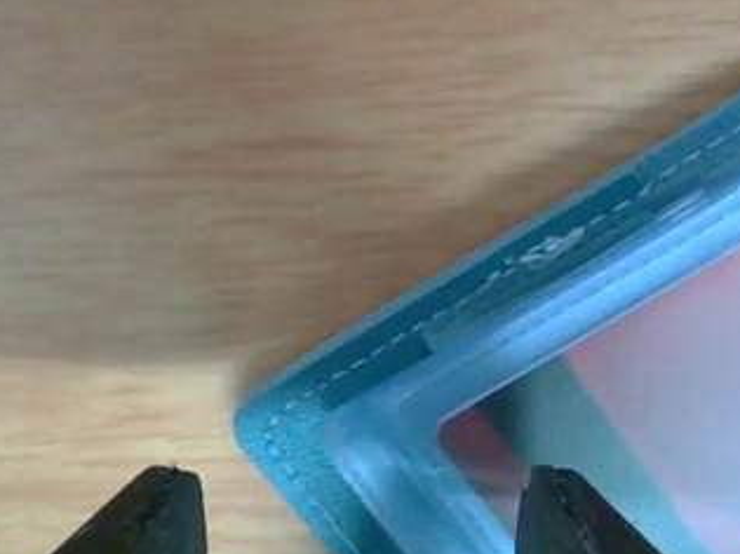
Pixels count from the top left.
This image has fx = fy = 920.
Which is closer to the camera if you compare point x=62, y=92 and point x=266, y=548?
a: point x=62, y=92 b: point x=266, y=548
a

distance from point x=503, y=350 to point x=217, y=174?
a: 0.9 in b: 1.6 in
b

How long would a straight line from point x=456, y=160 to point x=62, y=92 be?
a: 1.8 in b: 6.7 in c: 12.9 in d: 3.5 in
a

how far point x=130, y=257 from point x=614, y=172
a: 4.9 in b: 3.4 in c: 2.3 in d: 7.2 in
c

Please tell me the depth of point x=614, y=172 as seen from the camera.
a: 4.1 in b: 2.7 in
a

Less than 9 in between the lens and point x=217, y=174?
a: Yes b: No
a

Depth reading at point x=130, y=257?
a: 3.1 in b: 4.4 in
b

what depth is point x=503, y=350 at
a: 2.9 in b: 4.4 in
b

